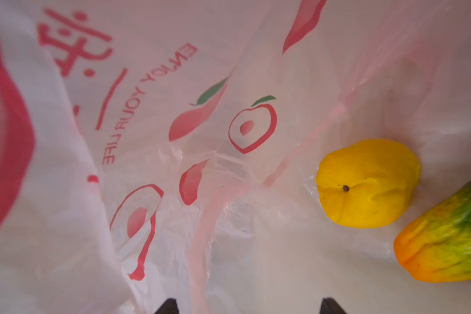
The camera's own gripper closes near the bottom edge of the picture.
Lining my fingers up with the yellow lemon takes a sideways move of 3.5 inches right.
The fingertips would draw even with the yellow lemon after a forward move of 3.5 inches.
